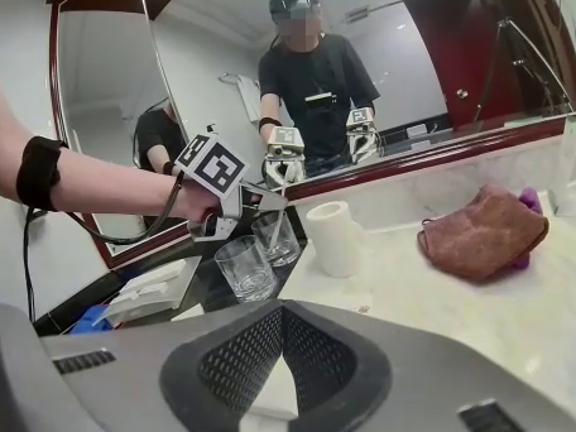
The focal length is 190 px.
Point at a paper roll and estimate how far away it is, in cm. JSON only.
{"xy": [334, 230], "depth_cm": 25.8}
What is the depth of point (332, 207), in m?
0.287
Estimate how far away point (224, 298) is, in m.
0.329
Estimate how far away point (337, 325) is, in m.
0.069
